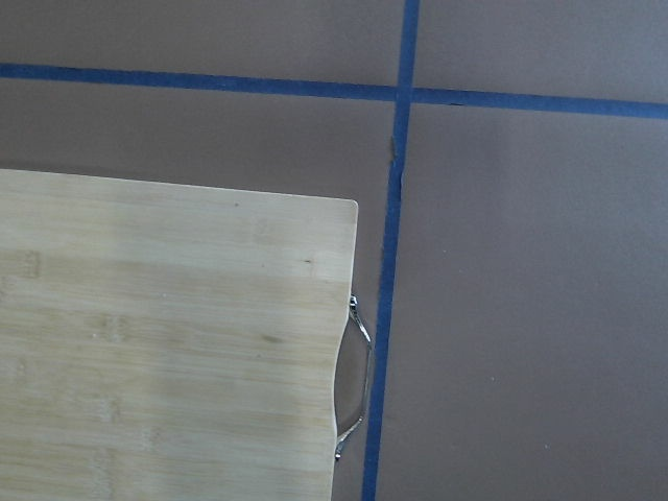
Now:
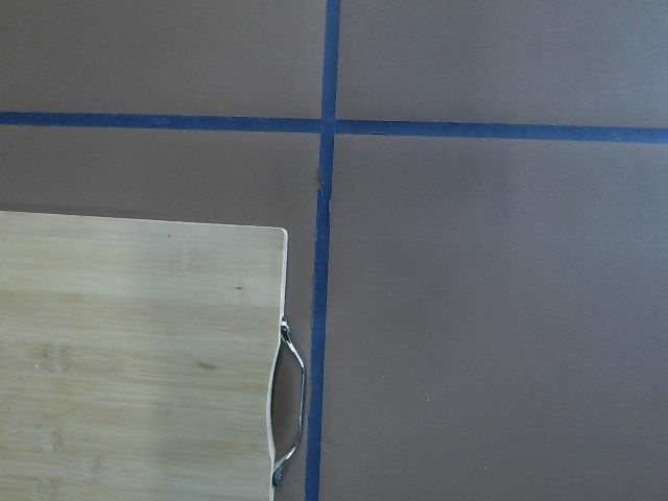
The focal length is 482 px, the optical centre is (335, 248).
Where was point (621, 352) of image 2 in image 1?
out of view
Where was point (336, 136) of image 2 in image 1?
[412, 105]
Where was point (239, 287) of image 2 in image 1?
[308, 260]
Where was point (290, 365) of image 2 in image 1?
[355, 341]
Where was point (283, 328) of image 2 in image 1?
[352, 303]
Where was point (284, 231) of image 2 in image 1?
[356, 203]
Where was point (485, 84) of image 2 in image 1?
[571, 56]
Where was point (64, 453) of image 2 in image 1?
[122, 423]
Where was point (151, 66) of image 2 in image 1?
[217, 22]
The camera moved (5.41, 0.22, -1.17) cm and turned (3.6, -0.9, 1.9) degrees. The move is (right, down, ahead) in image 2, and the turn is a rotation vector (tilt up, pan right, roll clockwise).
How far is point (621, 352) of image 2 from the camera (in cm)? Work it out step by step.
In image 1: out of view, so can't triangulate
Depth ≈ 33.8 cm
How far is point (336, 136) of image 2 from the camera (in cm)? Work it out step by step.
In image 1: (412, 105)
Lens distortion: small
Without the rotation = (412, 105) rotated by (-3.6, 0.9, -1.9) degrees = (414, 135)
Shift in x = 414 - 336 = 78 px
Pixels from centre = 414 - 335 = 79 px
Depth = (focal length · move right - pixels from centre · move ahead) / shift = (482 · 5.41 - 79 · (-1.17)) / 78 = (2607.62 - (-92.43)) / 78 = 2700.05 / 78 = 34.6 cm
